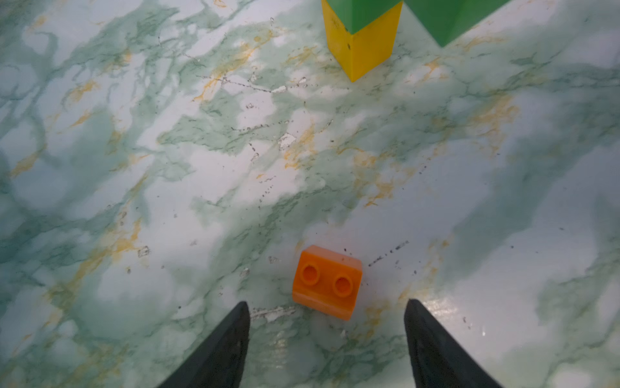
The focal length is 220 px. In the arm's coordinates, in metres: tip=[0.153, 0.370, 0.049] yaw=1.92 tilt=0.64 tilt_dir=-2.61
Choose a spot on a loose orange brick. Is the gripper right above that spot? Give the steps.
Loose orange brick: at (326, 282)
Spot straight below the gripper: (327, 303)
Gap right in the image: about 0.000 m
Gap up in the image: about 0.009 m
Image right, in the arm's axes = (cos(yaw), sin(yaw)) = (cos(1.92), sin(1.92)) = (-0.342, 0.940)
Image up, in the arm's axes = (-sin(yaw), cos(yaw)) = (-0.940, -0.342)
Move = gap right * image right + gap up * image up = 0.000 * (-0.342, 0.940) + 0.009 * (-0.940, -0.342) = (-0.008, -0.003) m
Target = tip + move = (0.153, 0.370) + (-0.008, -0.003) = (0.145, 0.367) m
Length of the move = sqrt((-0.008)^2 + (-0.003)^2) = 0.009 m
Lined up (within 0.02 m)? 0.009 < 0.02, so yes
